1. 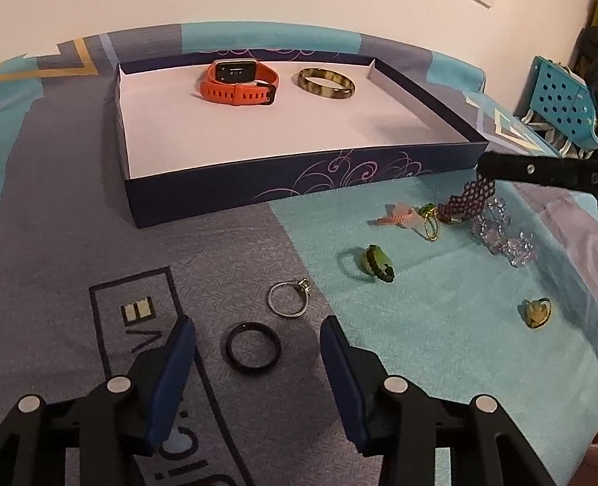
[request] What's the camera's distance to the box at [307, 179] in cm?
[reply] 17.9
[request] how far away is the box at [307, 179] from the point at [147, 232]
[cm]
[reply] 9.2
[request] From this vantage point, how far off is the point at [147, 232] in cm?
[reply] 14.8
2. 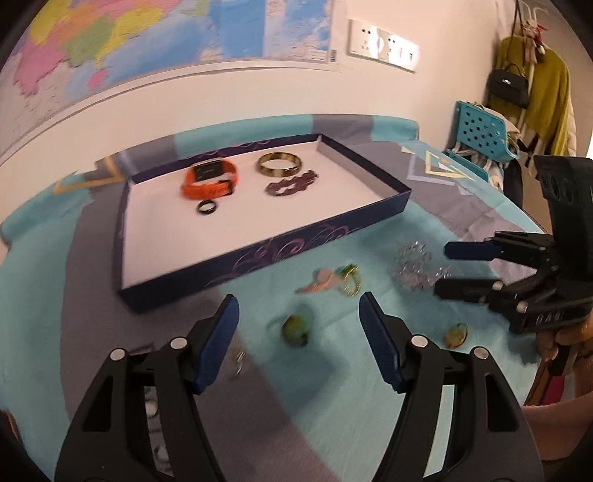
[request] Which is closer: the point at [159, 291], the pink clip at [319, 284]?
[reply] point at [159, 291]
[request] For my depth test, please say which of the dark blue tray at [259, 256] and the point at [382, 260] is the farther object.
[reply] point at [382, 260]
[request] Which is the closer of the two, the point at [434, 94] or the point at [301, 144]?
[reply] point at [301, 144]
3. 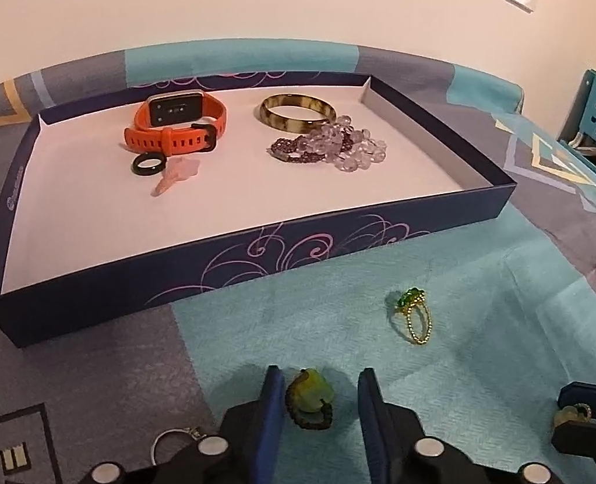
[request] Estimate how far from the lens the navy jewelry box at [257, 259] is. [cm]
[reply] 14.7
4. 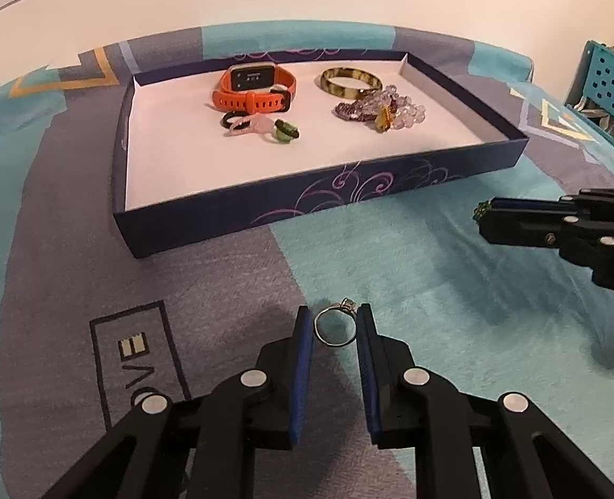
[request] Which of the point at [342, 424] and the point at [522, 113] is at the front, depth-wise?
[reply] point at [342, 424]
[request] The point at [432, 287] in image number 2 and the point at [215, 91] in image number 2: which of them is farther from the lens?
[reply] point at [215, 91] in image number 2
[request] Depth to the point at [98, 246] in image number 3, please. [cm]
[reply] 15.7
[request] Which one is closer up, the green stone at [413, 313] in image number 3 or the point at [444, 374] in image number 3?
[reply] point at [444, 374] in image number 3
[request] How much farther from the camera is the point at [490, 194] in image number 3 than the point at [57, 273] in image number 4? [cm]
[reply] 5.9
